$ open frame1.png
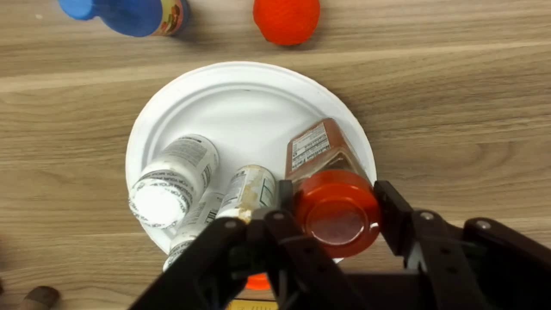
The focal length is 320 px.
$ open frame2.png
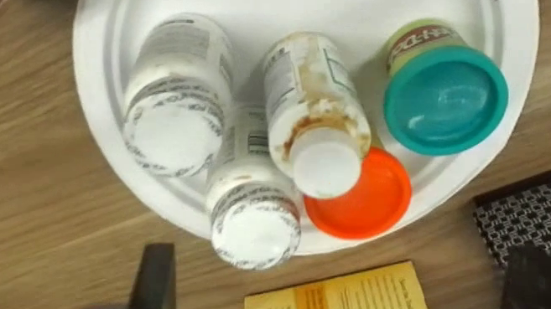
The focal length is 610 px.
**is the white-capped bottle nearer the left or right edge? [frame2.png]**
left

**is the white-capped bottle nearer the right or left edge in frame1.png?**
left

